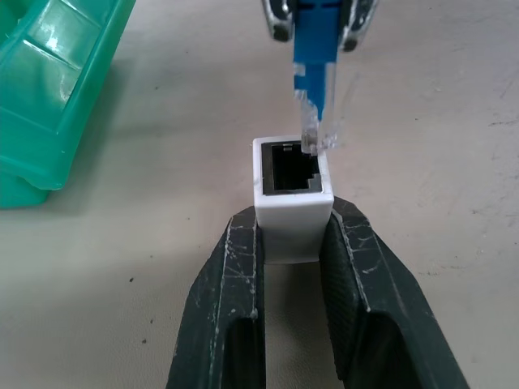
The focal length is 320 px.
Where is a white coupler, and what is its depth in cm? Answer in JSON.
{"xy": [289, 199], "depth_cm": 7.5}
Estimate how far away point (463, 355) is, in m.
0.081
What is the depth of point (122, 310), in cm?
9.7
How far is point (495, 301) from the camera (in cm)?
8.7
